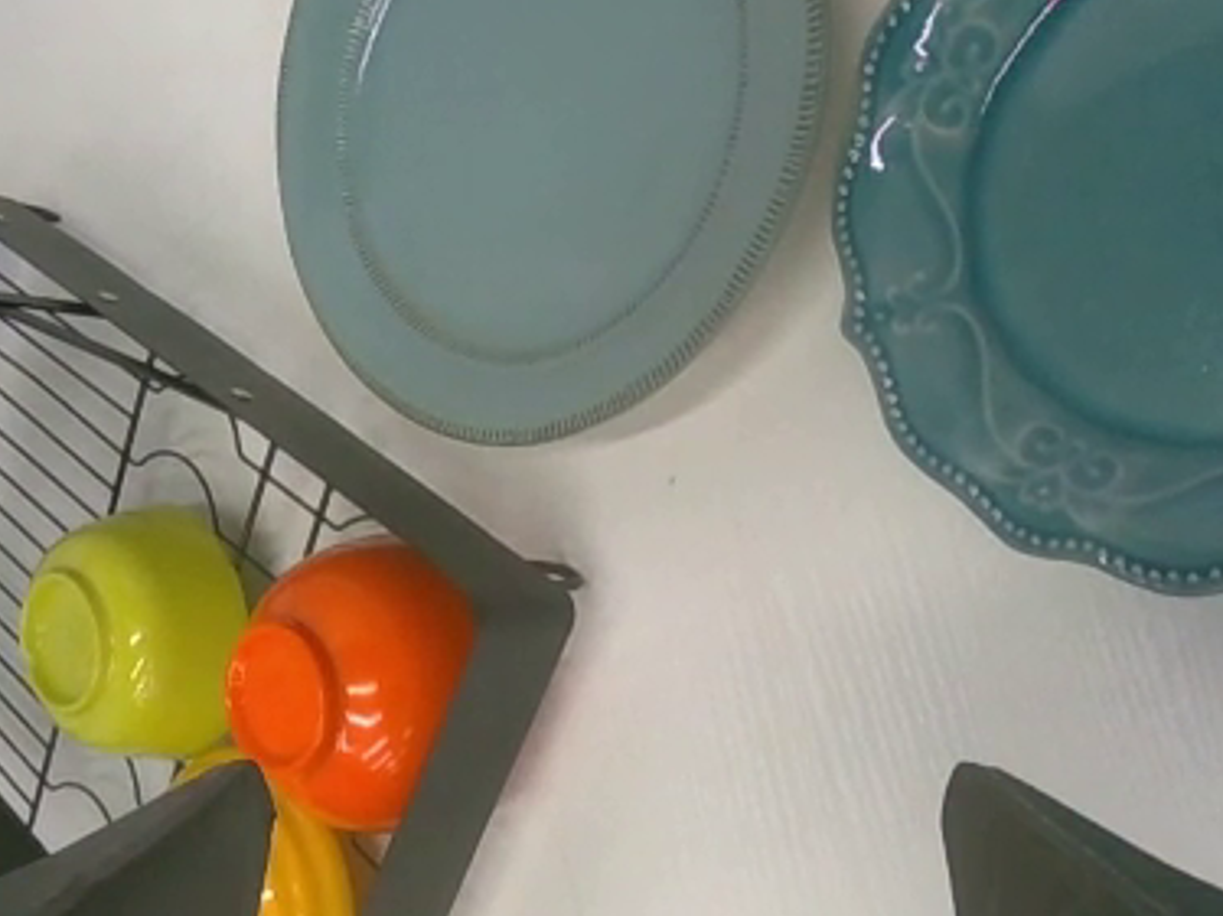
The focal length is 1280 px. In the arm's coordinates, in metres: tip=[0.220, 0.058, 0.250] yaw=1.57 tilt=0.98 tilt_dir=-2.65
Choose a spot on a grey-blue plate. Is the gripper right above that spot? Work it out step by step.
Grey-blue plate: at (556, 53)
Spot straight below the gripper: (1117, 653)
Error right in the image ≈ -0.169 m
Error up in the image ≈ 0.189 m
Image right, in the arm's axes = (cos(yaw), sin(yaw)) = (cos(1.57), sin(1.57)) = (0.001, 1.000)
Image up, in the arm's axes = (-sin(yaw), cos(yaw)) = (-1.000, 0.001)
Move = error right × image right + error up × image up = -0.169 × (0.001, 1.000) + 0.189 × (-1.000, 0.001) = (-0.189, -0.169) m
Goal = tip + move = (0.220, 0.058) + (-0.189, -0.169) = (0.031, -0.111) m
Length of the move = √((-0.189)² + (-0.169)²) = 0.254 m
Lined up (within 0.02 m)? 0.254 ≥ 0.02, so no
